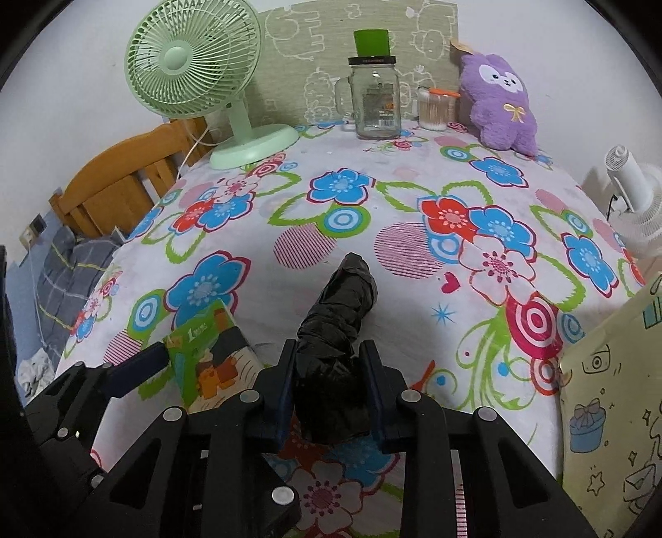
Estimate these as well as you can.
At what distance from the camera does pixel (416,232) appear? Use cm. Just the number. 20.5
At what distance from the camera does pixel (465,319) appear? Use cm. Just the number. 14.8
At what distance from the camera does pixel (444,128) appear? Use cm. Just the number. 37.1
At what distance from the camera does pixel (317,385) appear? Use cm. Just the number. 9.6
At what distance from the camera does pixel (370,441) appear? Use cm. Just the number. 11.3
